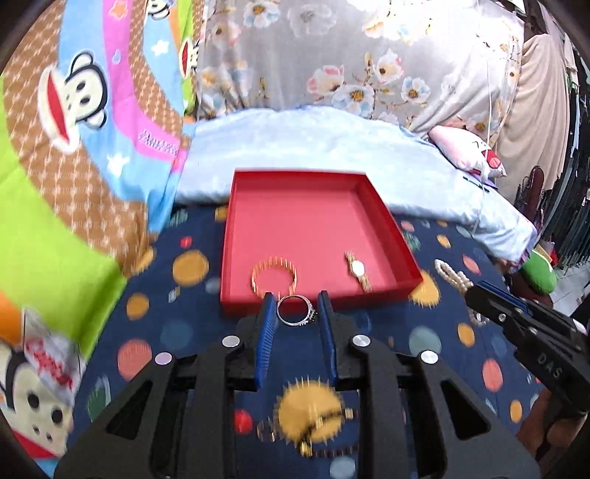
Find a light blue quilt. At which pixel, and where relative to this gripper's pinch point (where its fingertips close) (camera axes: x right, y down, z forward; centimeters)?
[332, 154], offset (10.7, -28.0, 48.4)

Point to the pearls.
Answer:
(452, 275)

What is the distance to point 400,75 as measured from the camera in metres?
0.82

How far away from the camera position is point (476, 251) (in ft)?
1.30

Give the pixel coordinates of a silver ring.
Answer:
(295, 311)

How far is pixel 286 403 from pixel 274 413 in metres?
0.02

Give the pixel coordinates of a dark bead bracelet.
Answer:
(325,416)

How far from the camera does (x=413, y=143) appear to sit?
97.3 centimetres

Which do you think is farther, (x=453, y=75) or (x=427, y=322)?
(x=453, y=75)

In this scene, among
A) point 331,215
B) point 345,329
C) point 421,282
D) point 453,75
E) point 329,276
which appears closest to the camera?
point 345,329

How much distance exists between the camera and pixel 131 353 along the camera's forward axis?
0.18 meters

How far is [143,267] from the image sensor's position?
28.6cm

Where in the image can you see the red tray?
[254,307]

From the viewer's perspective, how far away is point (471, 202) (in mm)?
521

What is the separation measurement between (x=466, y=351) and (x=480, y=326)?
0.06 metres

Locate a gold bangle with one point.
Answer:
(274, 276)

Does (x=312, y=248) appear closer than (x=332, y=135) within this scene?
Yes

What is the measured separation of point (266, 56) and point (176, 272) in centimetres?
103.3

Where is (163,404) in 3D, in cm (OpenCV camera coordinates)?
(-4.0, 5.0, 4.6)

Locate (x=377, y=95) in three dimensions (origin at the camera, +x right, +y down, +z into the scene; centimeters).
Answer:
(41.8, -73.4, 93.2)

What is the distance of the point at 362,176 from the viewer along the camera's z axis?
40.3cm

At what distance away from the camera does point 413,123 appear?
39.54 inches

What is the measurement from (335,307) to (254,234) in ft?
0.53
